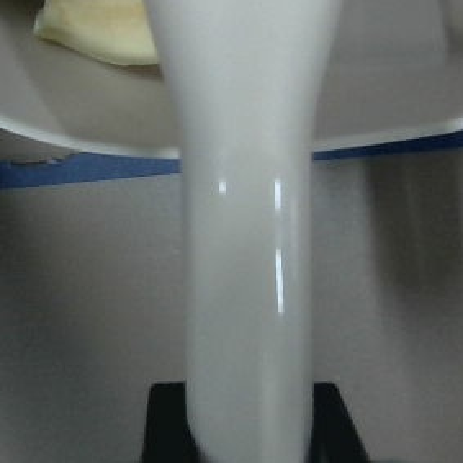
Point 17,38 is 1.9 cm above the tabletop.
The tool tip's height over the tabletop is 7.8 cm.
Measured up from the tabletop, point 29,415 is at 0.0 cm.
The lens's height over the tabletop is 20.5 cm.
